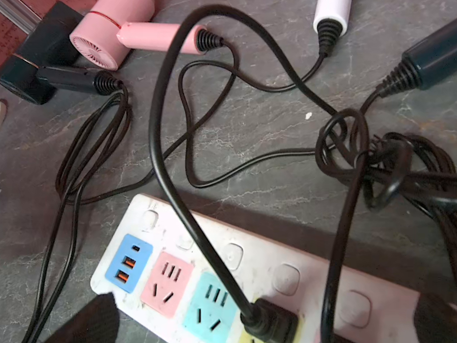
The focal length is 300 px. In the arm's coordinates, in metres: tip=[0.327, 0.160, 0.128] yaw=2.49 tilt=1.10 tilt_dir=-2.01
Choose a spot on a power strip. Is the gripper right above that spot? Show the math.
Power strip: at (262, 252)
Where the gripper would land: (329, 334)
Error right in the picture ≈ -0.038 m
Error up in the picture ≈ 0.044 m
Picture right, in the arm's axes = (cos(yaw), sin(yaw)) = (cos(2.49), sin(2.49)) = (-0.795, 0.606)
Picture up, in the arm's axes = (-sin(yaw), cos(yaw)) = (-0.606, -0.795)
Move = error right × picture right + error up × picture up = -0.038 × (-0.795, 0.606) + 0.044 × (-0.606, -0.795) = (0.004, -0.058) m
Target = tip + move = (0.327, 0.160) + (0.004, -0.058) = (0.331, 0.102) m
Length of the move = √(0.004² + (-0.058)²) = 0.058 m
Lined up (within 0.02 m)? 0.058 ≥ 0.02, so no
